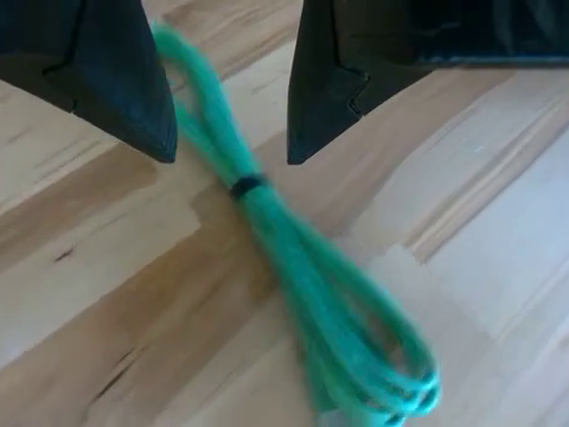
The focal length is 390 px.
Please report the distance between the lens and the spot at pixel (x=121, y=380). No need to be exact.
Around 11 cm.
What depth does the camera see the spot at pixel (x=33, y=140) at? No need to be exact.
Around 13 cm.
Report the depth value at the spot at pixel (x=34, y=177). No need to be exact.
Around 13 cm.
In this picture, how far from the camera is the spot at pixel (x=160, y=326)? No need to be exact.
Around 11 cm.
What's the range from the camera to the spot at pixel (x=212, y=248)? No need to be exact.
Around 12 cm.
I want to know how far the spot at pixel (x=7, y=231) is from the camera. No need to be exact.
Around 12 cm.
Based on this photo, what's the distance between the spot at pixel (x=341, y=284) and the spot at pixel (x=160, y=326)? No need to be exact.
Around 6 cm.
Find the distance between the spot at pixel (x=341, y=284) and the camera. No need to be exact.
Around 12 cm.
